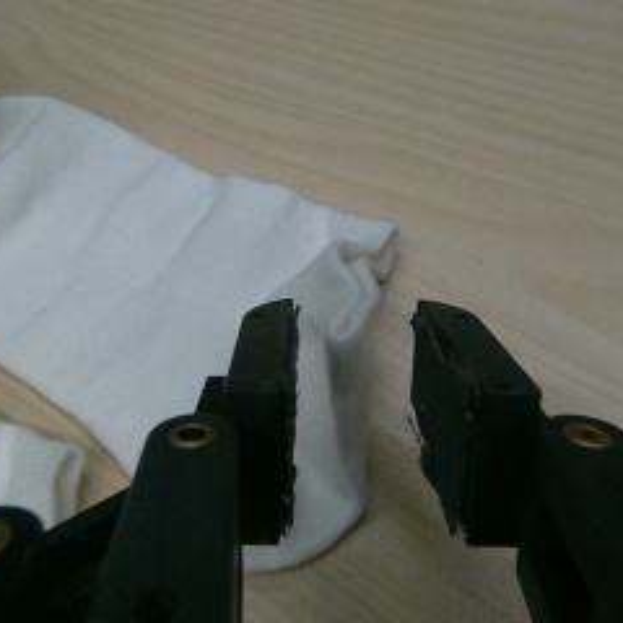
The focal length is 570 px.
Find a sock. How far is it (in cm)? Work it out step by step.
Pixel: (94, 255)
Opposite edges: (71, 410), (251, 182)
Span in the image = √((251 − 71)² + (410 − 182)²) = 290 px
Physical span ≈ 7.8 cm
Distance from the camera = focal length × physical span / span in the image = 570 × 7.8 / 290 = 15.3 cm
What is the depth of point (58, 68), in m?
0.22
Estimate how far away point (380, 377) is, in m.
0.13
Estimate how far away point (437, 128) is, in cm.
17.9
